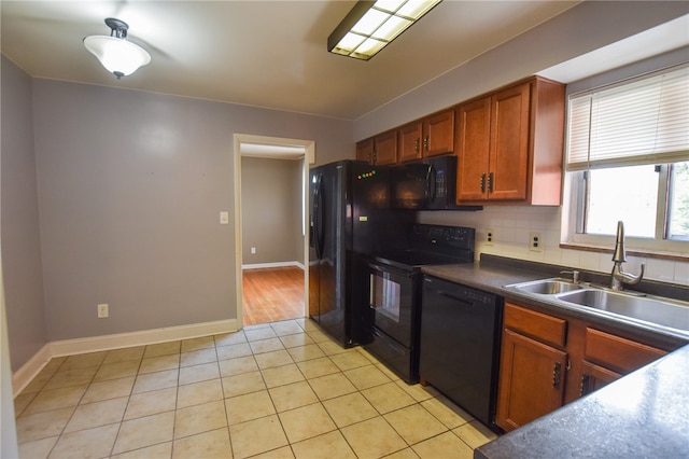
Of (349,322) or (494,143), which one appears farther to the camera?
(349,322)

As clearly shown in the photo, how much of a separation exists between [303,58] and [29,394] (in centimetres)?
302

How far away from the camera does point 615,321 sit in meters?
1.27

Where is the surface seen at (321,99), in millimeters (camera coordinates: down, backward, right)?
(-1274, -3100, -227)

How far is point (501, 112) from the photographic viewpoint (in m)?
2.06

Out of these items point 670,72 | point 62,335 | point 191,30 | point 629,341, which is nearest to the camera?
point 629,341

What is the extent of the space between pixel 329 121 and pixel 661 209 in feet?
9.86

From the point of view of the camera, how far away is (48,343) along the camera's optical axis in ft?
8.93

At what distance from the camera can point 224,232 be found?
3279 mm

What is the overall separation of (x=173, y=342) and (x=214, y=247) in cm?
99

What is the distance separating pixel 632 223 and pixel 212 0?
259cm

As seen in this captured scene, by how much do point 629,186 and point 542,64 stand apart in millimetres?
871

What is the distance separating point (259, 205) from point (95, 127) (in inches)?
146

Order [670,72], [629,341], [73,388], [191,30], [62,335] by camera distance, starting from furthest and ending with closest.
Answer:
[62,335] > [73,388] > [191,30] > [670,72] > [629,341]

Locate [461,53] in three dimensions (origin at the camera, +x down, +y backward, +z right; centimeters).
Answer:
(-119, -214, 79)

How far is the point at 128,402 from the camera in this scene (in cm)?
213

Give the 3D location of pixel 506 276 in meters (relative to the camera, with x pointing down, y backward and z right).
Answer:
(0.30, -2.03, 1.04)

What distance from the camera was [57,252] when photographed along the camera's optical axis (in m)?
2.72

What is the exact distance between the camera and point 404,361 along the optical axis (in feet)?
7.82

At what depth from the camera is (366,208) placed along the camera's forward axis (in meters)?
2.89

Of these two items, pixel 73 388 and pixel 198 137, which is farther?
pixel 198 137

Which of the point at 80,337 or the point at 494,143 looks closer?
the point at 494,143

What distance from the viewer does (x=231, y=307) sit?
11.0 feet
